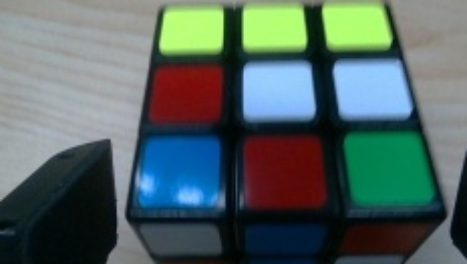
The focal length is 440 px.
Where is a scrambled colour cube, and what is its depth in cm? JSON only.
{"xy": [282, 148], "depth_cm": 7.5}
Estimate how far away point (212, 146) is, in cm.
7.5
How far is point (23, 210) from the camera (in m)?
0.063
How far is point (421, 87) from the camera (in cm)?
16.1
